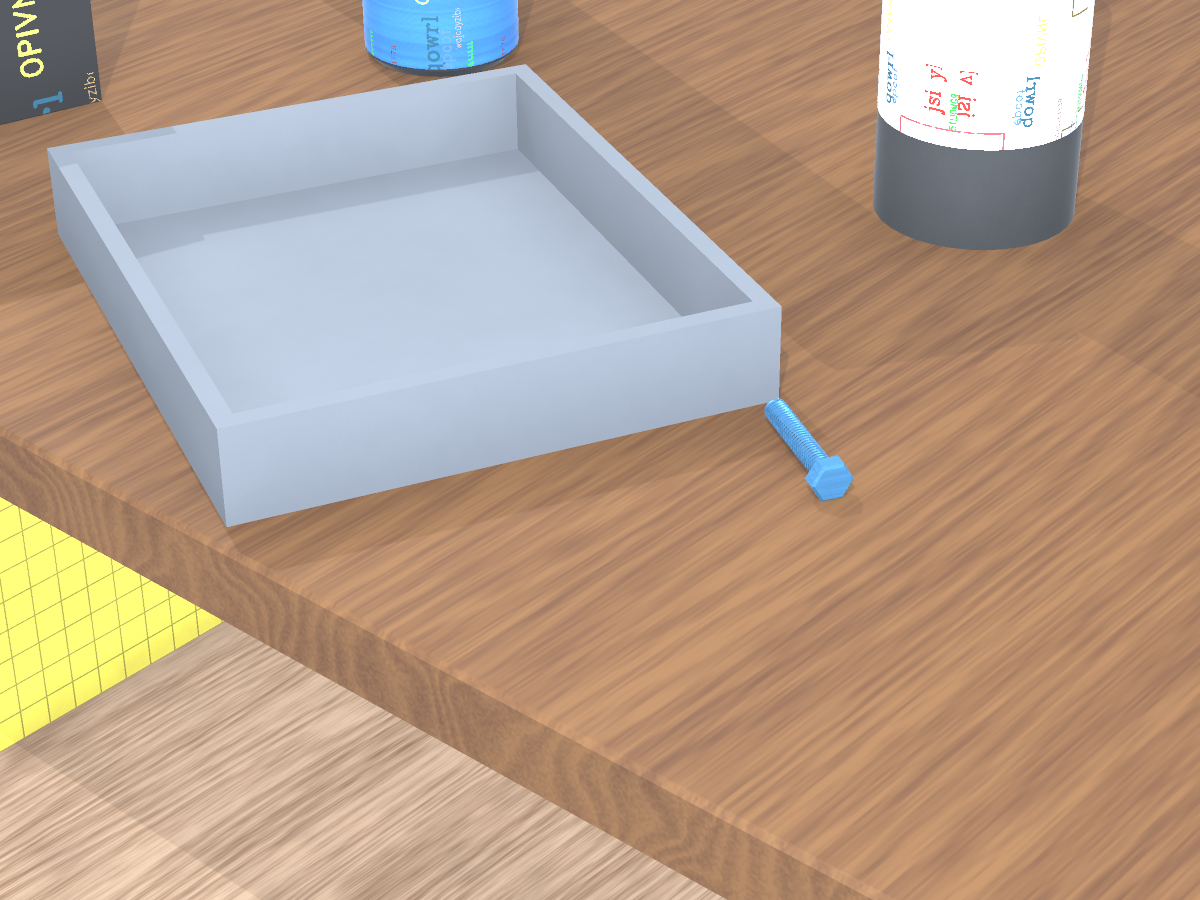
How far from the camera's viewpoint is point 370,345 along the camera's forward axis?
889mm

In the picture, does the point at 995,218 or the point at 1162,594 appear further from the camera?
the point at 995,218

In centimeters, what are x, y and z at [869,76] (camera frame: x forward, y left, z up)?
(109.3, -11.3, 15.7)

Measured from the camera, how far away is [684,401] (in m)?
0.846

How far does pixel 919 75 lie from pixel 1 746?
3.667ft

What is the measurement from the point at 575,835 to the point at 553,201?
85.5 cm

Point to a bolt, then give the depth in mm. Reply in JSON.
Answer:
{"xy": [818, 465], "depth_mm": 803}

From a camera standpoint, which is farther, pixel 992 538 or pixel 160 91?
pixel 160 91

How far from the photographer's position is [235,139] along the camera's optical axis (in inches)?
38.38

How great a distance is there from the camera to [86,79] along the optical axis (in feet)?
3.507

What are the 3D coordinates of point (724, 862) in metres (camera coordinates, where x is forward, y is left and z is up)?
(0.685, -0.033, -0.109)

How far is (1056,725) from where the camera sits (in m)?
0.708

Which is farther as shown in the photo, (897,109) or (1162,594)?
(897,109)

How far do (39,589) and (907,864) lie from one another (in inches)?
49.39

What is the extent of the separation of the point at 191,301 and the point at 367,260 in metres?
0.067

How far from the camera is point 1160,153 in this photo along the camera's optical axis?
1.024m

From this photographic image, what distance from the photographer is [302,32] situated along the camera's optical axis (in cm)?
114.0

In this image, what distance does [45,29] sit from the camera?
41.30 inches
